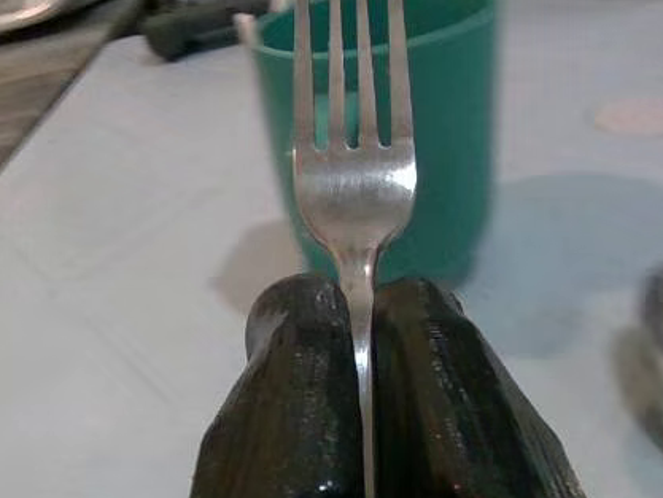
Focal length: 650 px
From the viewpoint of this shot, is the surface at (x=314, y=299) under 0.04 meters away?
No
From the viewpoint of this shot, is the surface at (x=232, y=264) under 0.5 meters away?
Yes
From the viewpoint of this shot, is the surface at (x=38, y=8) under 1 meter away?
Yes
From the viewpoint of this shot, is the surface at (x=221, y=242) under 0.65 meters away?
Yes
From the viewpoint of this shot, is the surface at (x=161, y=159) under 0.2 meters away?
No
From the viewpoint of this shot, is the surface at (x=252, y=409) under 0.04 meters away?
No
